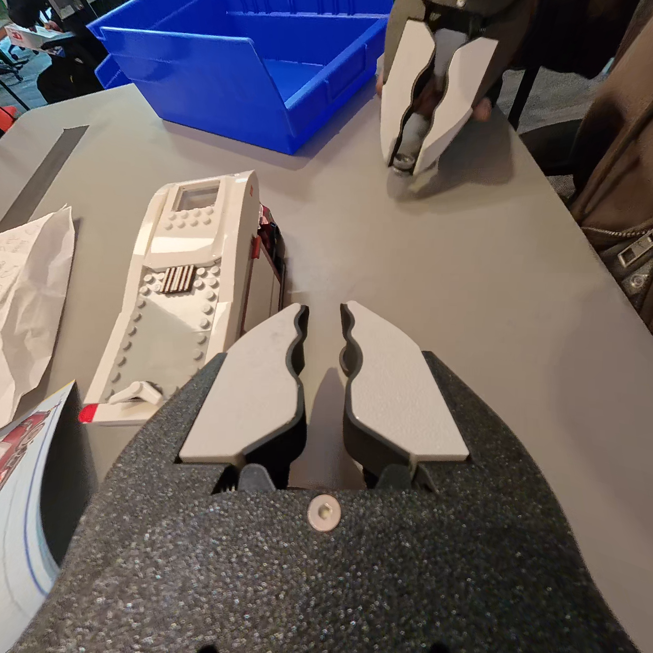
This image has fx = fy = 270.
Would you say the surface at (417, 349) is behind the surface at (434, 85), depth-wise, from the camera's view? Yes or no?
no
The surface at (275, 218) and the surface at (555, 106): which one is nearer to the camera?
In the comparison between the surface at (275, 218) and the surface at (555, 106), the closer to the camera is the surface at (275, 218).
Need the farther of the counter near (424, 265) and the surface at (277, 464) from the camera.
Comparing how far the counter near (424, 265) and the surface at (277, 464) are from the camera, the farther is the counter near (424, 265).
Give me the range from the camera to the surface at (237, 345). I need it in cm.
Seen from the camera, the surface at (237, 345) lies at a depth of 9.7cm.
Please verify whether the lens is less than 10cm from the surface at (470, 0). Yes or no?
no
